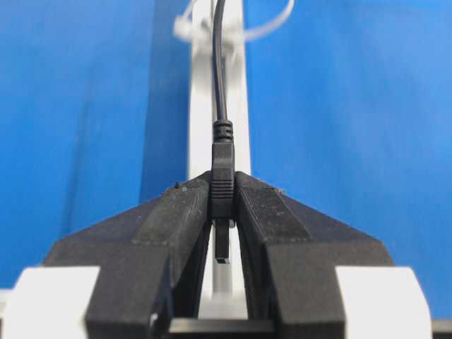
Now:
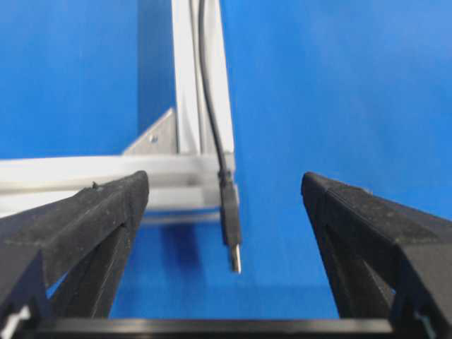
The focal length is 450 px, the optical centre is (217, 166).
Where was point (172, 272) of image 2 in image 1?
out of view
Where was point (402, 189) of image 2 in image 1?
out of view
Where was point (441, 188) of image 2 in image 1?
out of view
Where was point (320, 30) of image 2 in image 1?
[364, 122]
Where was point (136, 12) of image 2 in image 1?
[148, 85]
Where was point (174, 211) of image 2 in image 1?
out of view
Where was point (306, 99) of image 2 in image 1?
[345, 212]
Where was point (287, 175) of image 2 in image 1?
hidden
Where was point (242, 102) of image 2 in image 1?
hidden
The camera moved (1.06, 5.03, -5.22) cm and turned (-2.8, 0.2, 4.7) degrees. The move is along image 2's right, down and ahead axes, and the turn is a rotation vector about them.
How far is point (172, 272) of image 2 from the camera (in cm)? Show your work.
In image 1: out of view, so can't triangulate
Depth ≈ 23.3 cm
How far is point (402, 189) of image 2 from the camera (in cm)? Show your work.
In image 1: out of view, so can't triangulate
Depth ≈ 27.0 cm
